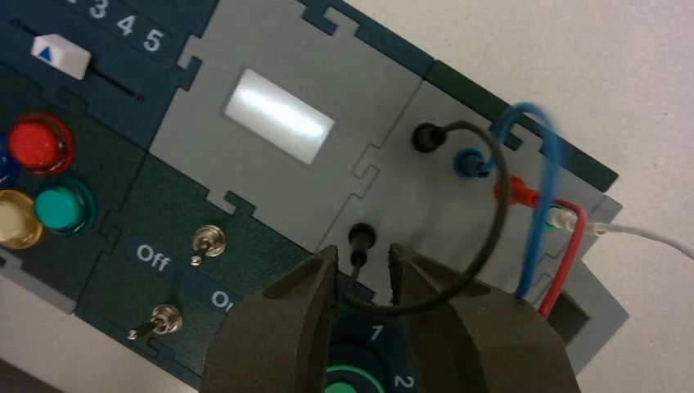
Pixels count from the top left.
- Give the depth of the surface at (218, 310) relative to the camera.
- Approximately 186 mm
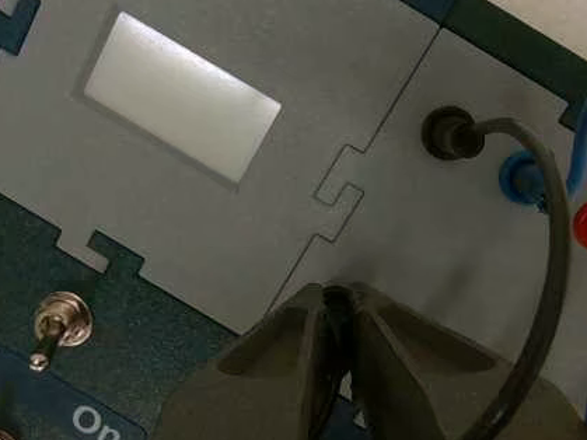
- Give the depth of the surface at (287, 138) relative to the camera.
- Approximately 156 mm
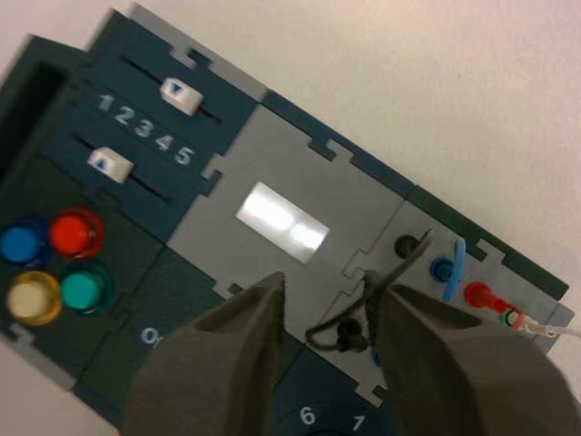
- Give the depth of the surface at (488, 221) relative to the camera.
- Approximately 286 mm
